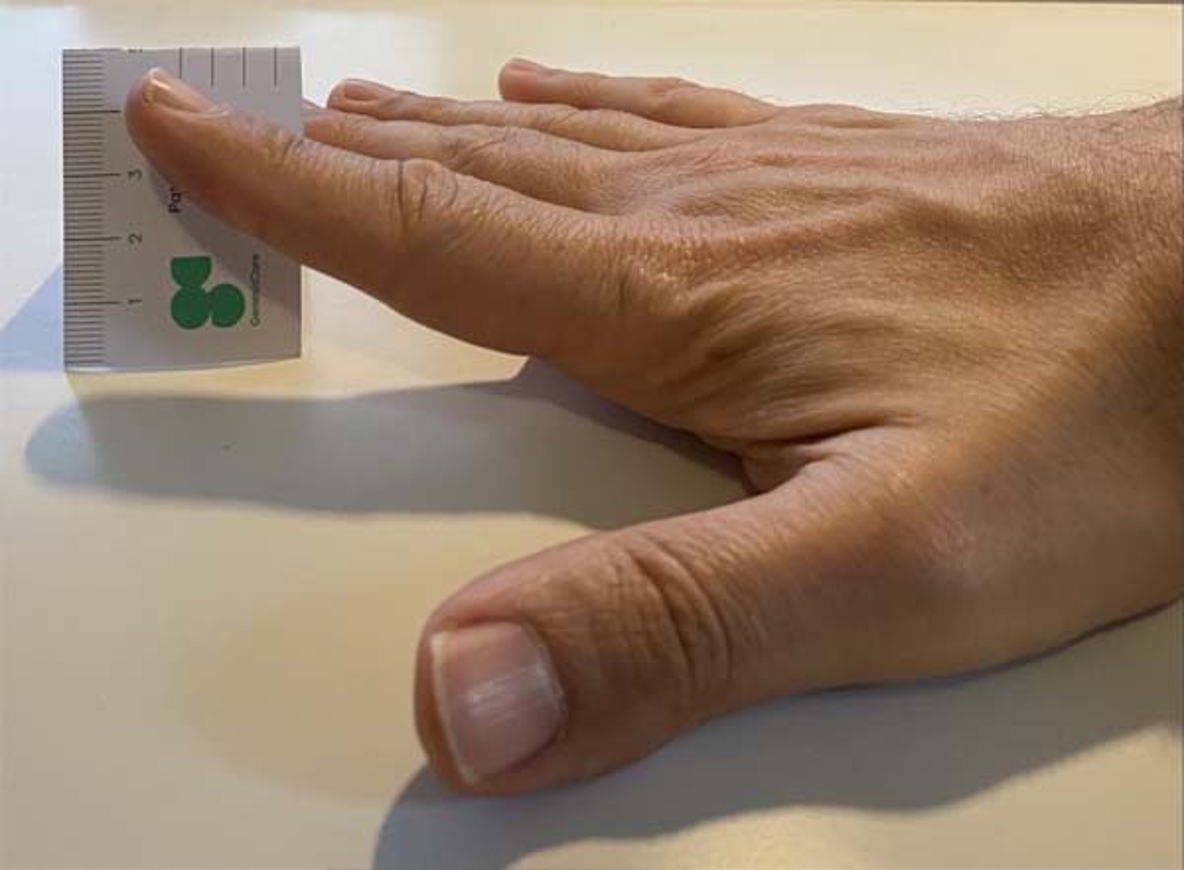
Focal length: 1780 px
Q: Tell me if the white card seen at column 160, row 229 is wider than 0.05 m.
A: No
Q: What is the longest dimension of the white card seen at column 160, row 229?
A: It measures roughly 0.050 m.
